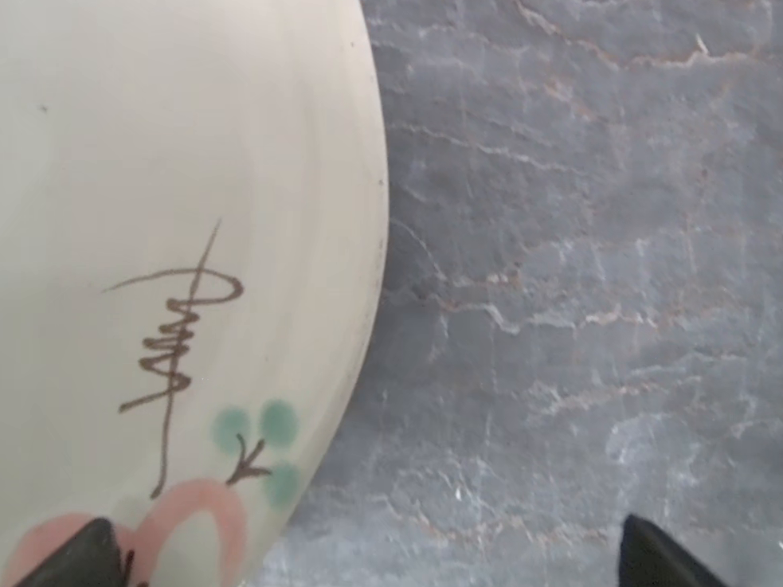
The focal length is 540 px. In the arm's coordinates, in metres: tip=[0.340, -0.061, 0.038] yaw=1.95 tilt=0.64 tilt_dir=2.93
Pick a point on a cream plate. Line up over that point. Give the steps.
Cream plate: at (2, 195)
Going straight down, the gripper lands at: (311, 474)
Gap right in the image ≈ -0.062 m
Gap up in the image ≈ 0.059 m
Image right, in the arm's axes = (cos(yaw), sin(yaw)) = (cos(1.95), sin(1.95)) = (-0.370, 0.929)
Image up, in the arm's axes = (-sin(yaw), cos(yaw)) = (-0.929, -0.370)
Move = gap right × image right + gap up × image up = -0.062 × (-0.370, 0.929) + 0.059 × (-0.929, -0.370) = (-0.032, -0.079) m
New position = tip + move = (0.340, -0.061) + (-0.032, -0.079) = (0.308, -0.140) m
Length of the move = √((-0.032)² + (-0.079)²) = 0.085 m
Already lined up (within 0.02 m)? 0.085 ≥ 0.02, so no
